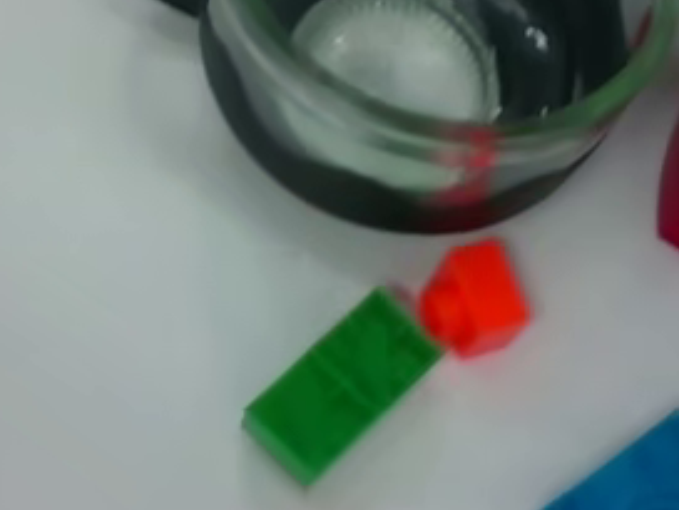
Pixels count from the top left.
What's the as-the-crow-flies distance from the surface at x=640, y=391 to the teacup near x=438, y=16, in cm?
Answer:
7.9
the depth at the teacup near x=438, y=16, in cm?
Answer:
28.3
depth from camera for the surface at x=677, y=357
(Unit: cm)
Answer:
27.0
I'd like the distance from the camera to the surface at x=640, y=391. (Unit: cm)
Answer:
26.6
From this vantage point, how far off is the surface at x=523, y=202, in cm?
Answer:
25.2
